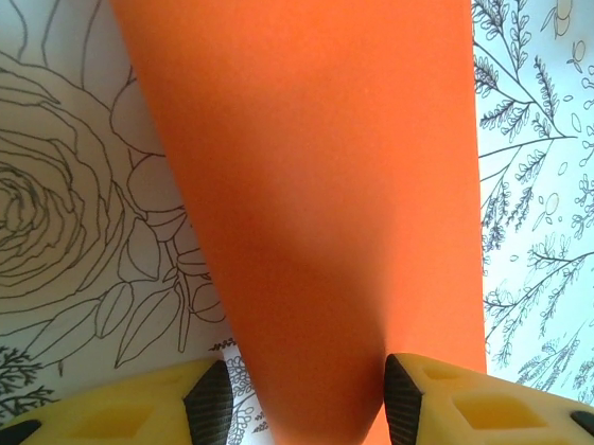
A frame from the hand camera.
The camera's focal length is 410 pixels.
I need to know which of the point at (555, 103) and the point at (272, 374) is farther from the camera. The point at (555, 103).
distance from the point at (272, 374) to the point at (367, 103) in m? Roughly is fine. 0.06m.
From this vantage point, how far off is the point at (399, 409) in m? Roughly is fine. 0.08m.
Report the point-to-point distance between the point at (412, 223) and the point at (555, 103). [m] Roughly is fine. 0.08m.
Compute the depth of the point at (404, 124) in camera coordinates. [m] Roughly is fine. 0.10m.
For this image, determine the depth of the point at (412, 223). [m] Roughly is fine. 0.10m.
